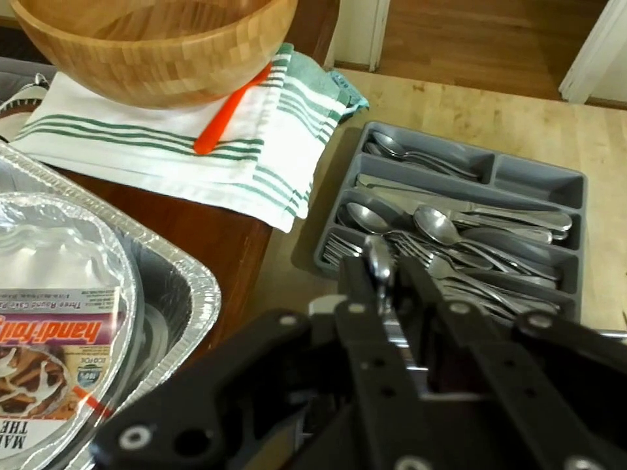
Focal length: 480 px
Input: Is it the case that the foil tray near <176, 261> is closer to the camera than the striped towel near <149, 153>?
Output: yes
Input: Would pixel <389, 40> be farther from the viewpoint than pixel <366, 222>?
Output: yes
Input: What depth would a depth sensor at the camera report for pixel <132, 312>? A rough figure will do.
Output: It's roughly 0.33 m from the lens.
Input: What depth does the camera see the wooden bowl near <156, 65> at? A rough figure will do.
Output: Depth: 0.39 m.
Input: How far is pixel <422, 253> from me, looking through this camera? A rough figure will do.
Output: The depth is 0.57 m.
Input: Say which is nearer to the lens: pixel <518, 77> or pixel <541, 407>.
Output: That's pixel <541, 407>.
Input: Distance from camera to pixel <575, 296>: does it exceed 0.9 m?
Output: no
